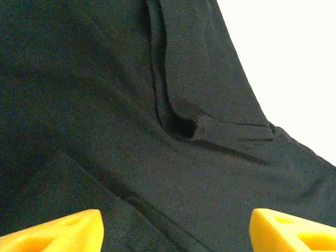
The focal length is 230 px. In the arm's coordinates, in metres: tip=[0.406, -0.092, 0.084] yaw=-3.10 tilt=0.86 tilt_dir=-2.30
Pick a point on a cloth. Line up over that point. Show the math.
Cloth: pixel (103, 83)
Spot straight below the gripper: (115, 203)
Offset right in the image ≈ -0.010 m
Offset up in the image ≈ 0.074 m
Image right, in the arm's axes = (cos(yaw), sin(yaw)) = (cos(-3.10), sin(-3.10)) = (-0.999, -0.042)
Image up, in the arm's axes = (-sin(yaw), cos(yaw)) = (0.042, -0.999)
Move = offset right · image right + offset up · image up = -0.010 · (-0.999, -0.042) + 0.074 · (0.042, -0.999) = (0.013, -0.074) m
Goal = tip + move = (0.406, -0.092) + (0.013, -0.074) = (0.419, -0.166) m
Distance to move = √(0.013² + (-0.074)²) = 0.075 m
Lined up to begin with (within 0.02 m)? 0.075 ≥ 0.02, so no
